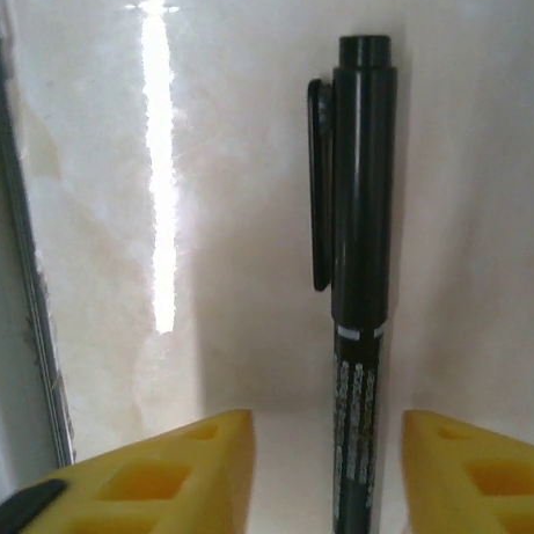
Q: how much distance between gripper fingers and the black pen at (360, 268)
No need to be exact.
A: 38 mm
